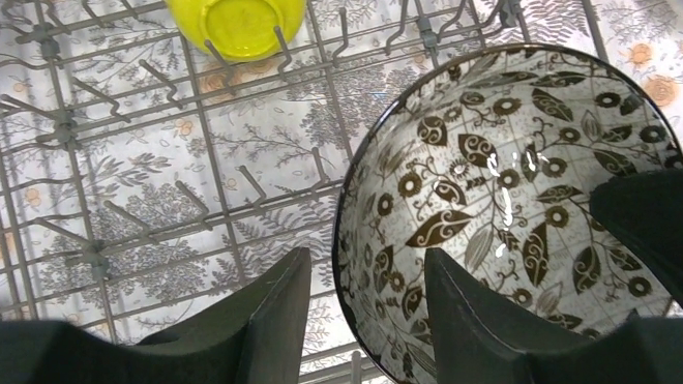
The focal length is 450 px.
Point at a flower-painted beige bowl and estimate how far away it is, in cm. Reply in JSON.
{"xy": [525, 123], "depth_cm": 16.5}
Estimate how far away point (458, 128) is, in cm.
16.6
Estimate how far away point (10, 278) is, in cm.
38.0
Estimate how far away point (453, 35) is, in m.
0.410
